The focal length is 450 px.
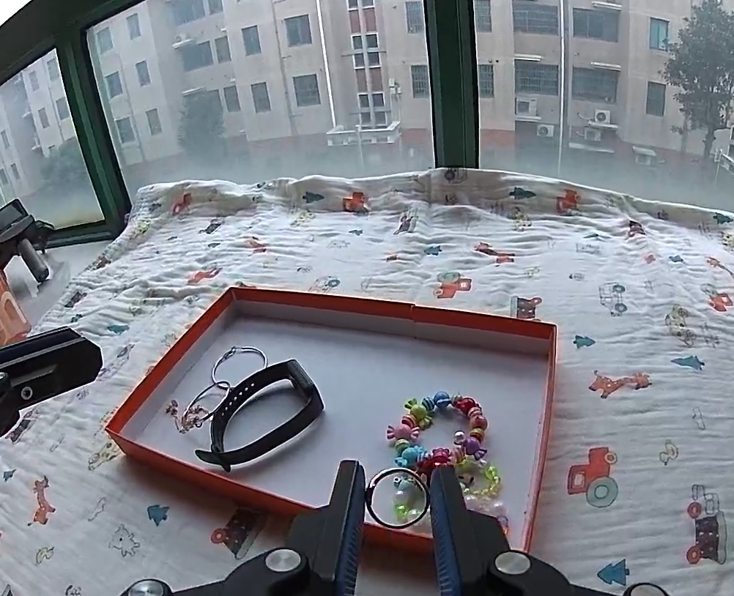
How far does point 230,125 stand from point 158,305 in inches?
12.45

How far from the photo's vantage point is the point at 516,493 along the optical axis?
9.44 inches

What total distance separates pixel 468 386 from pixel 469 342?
0.155 feet

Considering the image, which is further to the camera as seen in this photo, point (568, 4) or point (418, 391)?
point (568, 4)

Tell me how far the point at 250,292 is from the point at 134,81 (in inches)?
19.69

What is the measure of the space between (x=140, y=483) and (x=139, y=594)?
268 mm

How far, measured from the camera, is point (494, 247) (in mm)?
475

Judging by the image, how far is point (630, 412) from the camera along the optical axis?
0.275 m

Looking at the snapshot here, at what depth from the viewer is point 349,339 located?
1.261ft

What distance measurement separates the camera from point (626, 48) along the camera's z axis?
0.433 metres

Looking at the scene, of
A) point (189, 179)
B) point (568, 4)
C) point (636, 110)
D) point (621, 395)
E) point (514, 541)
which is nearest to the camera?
point (514, 541)

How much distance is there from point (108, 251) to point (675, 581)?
29.49 inches

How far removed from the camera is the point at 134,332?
448mm

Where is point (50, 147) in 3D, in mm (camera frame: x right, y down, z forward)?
(-653, -332, 726)

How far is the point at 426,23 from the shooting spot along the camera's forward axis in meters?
0.478

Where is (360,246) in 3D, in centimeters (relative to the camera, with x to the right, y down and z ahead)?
(-0.8, -6.0, 51.8)

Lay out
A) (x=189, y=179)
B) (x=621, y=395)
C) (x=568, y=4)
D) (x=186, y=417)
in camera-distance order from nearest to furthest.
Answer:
(x=621, y=395), (x=186, y=417), (x=568, y=4), (x=189, y=179)

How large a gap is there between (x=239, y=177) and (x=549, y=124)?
468mm

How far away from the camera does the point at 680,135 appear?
0.469 metres

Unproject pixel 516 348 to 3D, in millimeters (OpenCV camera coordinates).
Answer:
(118, 39, 341)

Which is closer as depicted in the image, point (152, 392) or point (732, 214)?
point (152, 392)

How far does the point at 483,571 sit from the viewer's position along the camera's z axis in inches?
2.64

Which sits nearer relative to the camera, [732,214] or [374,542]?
[374,542]
